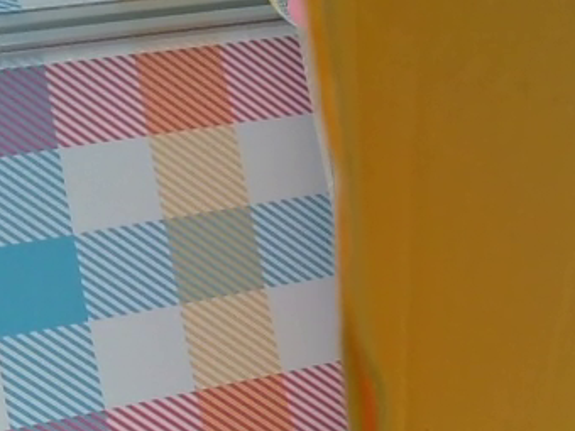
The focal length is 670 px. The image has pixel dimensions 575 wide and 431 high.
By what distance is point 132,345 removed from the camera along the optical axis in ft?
2.159

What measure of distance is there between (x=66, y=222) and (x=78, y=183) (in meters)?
0.040

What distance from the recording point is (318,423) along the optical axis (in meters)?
0.657

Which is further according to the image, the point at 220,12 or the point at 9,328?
the point at 220,12

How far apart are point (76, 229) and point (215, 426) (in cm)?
23.8

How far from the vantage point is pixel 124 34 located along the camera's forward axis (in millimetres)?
698

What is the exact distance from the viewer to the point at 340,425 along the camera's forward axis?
0.658 metres

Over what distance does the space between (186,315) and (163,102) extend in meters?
0.219

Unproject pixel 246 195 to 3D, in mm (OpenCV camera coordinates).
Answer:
(-41, -20, 697)

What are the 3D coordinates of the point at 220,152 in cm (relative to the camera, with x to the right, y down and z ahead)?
(-6.7, -6.3, 70.3)

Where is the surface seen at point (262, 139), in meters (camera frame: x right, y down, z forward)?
(-0.024, -0.078, 0.709)

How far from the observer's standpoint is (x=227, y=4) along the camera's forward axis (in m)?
0.705

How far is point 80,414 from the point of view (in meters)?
0.642

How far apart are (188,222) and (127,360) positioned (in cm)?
15.0

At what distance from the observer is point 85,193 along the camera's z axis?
68.4 centimetres

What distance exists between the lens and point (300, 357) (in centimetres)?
66.9

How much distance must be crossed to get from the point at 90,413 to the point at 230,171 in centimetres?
27.6

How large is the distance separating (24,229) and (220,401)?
25.4 cm

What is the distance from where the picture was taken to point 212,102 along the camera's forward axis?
71.3cm
